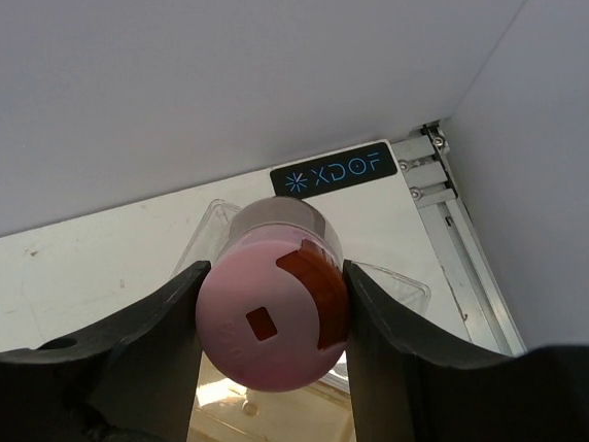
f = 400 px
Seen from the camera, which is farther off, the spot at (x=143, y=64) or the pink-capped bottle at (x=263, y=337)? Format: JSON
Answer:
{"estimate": "spot at (x=143, y=64)"}
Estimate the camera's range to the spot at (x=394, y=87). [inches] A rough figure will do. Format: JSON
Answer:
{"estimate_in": 12}
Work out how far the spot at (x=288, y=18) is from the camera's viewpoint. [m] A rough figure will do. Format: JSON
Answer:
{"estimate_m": 0.22}
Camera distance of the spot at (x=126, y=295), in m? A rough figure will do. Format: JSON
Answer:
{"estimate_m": 0.32}
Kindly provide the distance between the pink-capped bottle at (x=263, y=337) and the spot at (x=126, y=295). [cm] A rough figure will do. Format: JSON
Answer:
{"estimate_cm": 25}
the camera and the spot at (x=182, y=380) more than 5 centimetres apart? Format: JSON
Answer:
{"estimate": true}
